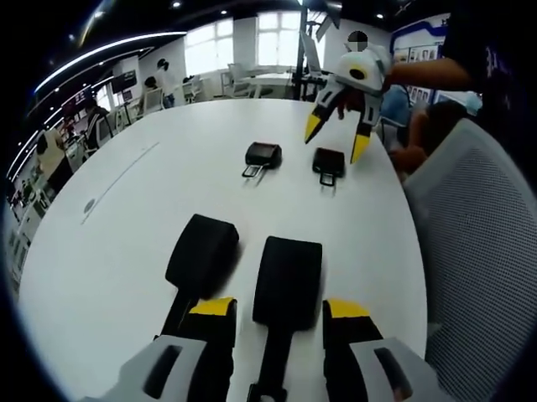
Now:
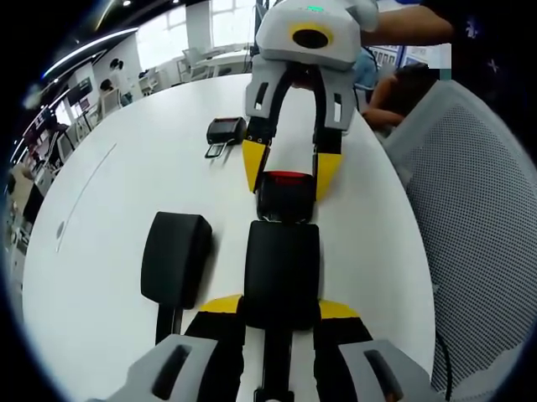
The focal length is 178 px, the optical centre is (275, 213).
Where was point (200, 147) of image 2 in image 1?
[238, 165]
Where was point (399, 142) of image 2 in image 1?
[420, 181]
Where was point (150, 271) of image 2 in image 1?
[178, 261]
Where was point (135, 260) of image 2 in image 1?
[163, 250]
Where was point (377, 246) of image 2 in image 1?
[382, 275]
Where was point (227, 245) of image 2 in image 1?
[248, 253]
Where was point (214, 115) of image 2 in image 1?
[254, 137]
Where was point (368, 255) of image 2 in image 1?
[372, 281]
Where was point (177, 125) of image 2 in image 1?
[218, 139]
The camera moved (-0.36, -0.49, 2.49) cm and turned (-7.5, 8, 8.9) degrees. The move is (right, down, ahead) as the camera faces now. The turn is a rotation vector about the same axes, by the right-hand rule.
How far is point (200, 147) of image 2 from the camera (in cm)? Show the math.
In image 1: (238, 165)
Lens distortion: too large to triangulate
Depth by eye ≈ 23.0 cm
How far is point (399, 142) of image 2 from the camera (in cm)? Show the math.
In image 1: (420, 181)
Lens distortion: too large to triangulate
Depth by eye ≈ 21.4 cm
